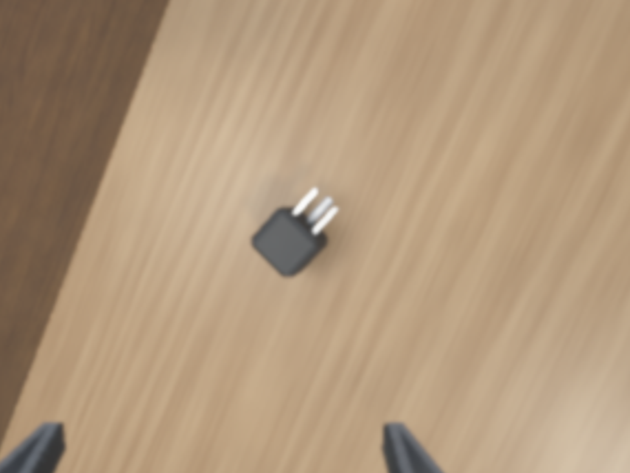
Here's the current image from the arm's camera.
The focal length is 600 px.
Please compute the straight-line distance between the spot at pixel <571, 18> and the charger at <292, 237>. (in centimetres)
Measured point to point, the spot at pixel <571, 18> and the charger at <292, 237> are 16.3 cm apart.
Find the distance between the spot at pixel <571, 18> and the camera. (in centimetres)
The camera sees the spot at pixel <571, 18> at a depth of 27.9 cm.
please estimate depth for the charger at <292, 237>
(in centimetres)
The depth of the charger at <292, 237> is 27.7 cm.
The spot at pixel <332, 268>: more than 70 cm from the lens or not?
no
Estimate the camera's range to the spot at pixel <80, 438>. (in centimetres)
Seen from the camera, the spot at pixel <80, 438> lies at a depth of 34.4 cm.
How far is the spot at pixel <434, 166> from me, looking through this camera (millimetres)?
From the viewpoint of this photo, the spot at pixel <434, 166> is 296 mm away.
